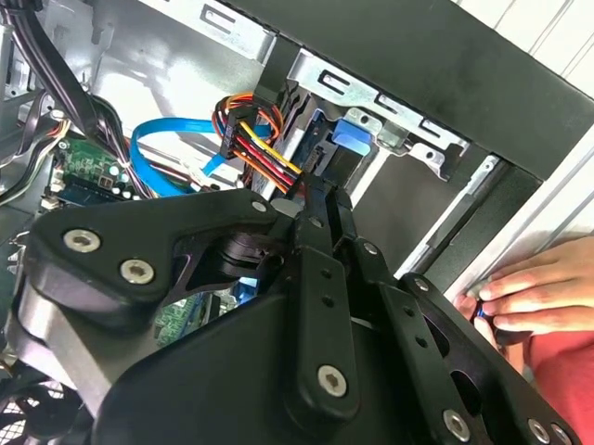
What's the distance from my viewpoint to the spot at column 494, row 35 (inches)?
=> ~5.1 in
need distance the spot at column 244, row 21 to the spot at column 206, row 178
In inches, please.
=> ~6.1 in
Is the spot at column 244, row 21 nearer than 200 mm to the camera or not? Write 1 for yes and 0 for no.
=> 1
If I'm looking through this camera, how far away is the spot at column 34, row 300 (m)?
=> ~0.068 m
